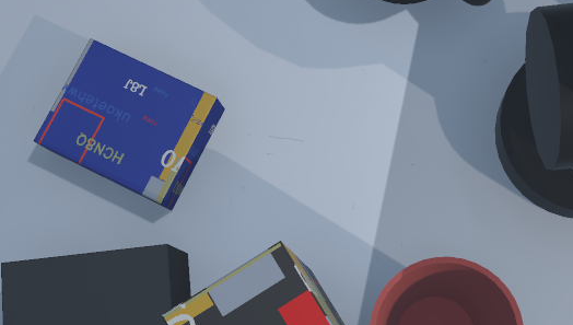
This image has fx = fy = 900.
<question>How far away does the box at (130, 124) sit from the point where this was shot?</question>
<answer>0.548 metres</answer>
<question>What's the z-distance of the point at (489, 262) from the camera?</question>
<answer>0.536 metres</answer>
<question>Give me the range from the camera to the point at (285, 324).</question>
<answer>0.383 metres</answer>
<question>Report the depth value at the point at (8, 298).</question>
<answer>0.509 metres</answer>
